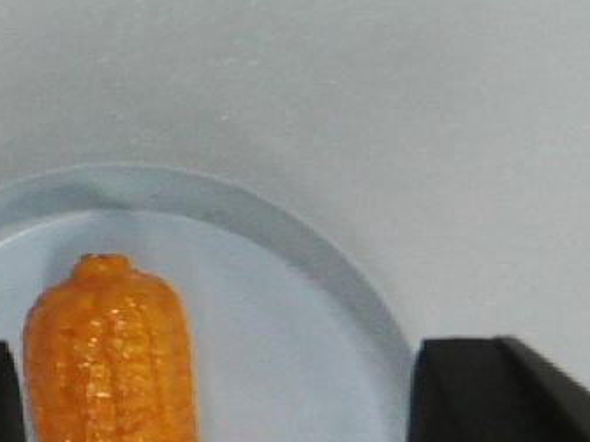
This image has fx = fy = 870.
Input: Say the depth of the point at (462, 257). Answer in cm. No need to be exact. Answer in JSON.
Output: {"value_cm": 27}
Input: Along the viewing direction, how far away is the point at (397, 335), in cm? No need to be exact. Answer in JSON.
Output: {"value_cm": 26}
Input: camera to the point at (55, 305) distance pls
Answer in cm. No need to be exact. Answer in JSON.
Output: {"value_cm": 22}
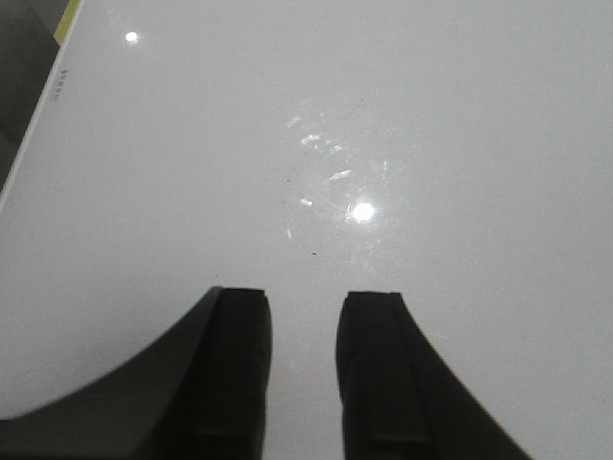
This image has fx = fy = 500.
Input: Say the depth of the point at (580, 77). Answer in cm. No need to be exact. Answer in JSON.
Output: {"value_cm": 40}
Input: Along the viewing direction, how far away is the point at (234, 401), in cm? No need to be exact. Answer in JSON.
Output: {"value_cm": 8}
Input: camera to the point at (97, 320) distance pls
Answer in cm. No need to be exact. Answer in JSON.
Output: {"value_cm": 37}
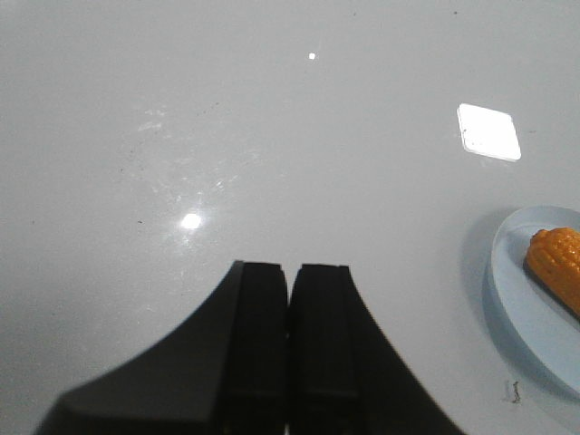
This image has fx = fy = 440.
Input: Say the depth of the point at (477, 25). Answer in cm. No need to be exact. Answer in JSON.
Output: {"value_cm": 64}
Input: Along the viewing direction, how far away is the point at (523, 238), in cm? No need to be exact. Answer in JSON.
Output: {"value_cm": 42}
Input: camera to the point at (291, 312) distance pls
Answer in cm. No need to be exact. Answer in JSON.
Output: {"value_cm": 10}
